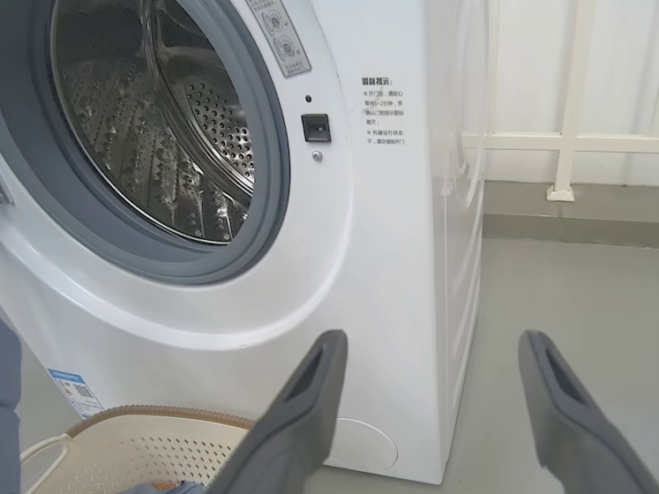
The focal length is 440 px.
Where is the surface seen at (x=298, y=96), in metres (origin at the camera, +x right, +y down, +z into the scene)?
(-0.021, -0.110, 0.336)

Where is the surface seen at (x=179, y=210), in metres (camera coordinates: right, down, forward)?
(-0.218, -0.053, 0.703)

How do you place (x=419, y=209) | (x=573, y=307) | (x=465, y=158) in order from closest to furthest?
(x=419, y=209) → (x=465, y=158) → (x=573, y=307)

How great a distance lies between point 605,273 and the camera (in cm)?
80.0

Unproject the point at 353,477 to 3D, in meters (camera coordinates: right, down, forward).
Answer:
(0.029, 0.294, 0.541)

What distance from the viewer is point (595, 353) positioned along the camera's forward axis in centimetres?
63.0

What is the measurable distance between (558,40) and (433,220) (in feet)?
2.619

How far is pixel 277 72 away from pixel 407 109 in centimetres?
10.4

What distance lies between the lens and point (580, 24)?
0.807 metres

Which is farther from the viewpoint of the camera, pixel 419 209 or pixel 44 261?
pixel 44 261

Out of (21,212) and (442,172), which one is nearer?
(442,172)

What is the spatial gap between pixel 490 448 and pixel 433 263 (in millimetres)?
342

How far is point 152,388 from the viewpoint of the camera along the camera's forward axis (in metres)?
0.584

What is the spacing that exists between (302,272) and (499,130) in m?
0.792

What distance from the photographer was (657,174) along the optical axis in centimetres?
95.0

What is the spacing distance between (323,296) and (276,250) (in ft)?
0.206

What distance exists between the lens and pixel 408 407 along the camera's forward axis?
432 millimetres

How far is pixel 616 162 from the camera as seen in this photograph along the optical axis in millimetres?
976

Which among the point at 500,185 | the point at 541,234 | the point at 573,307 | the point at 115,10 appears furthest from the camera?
the point at 500,185

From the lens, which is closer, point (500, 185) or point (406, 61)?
point (406, 61)

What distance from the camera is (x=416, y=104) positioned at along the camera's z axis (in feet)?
0.934

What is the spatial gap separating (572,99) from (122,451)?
40.11 inches

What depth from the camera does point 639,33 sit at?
80.7cm
